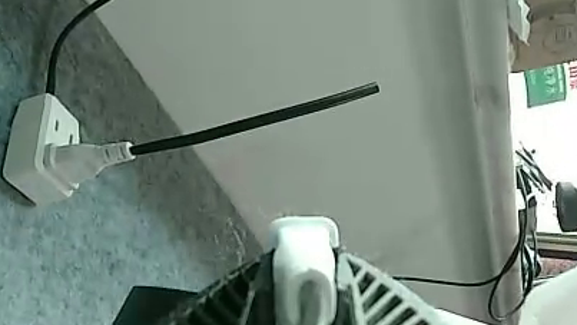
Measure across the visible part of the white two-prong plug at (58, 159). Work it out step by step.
Real size ≈ 4.4 cm
Edge pixels: (32, 201), (78, 129)
Size in the image = √((78 − 32)² + (201 − 129)²) = 85 px
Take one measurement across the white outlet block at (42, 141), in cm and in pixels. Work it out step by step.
Real size ≈ 5.4 cm
Edge pixels: (35, 202), (48, 94)
Size in the image = √((48 − 35)² + (202 − 94)²) = 109 px
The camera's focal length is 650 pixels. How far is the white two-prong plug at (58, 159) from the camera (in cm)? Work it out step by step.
Depth = focal length × real size / size in the image = 650 × 4.4 / 85 = 33.6 cm
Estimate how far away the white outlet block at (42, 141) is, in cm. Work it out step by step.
Depth = focal length × real size / size in the image = 650 × 5.4 / 109 = 32.2 cm
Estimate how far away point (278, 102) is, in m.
0.527
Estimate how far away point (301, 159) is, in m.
0.594
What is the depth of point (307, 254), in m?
0.123
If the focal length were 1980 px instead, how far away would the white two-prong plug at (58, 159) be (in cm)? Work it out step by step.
Depth = focal length × real size / size in the image = 1980 × 4.4 / 85 = 102.5 cm
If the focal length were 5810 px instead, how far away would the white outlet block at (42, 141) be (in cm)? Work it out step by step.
Depth = focal length × real size / size in the image = 5810 × 5.4 / 109 = 287.8 cm
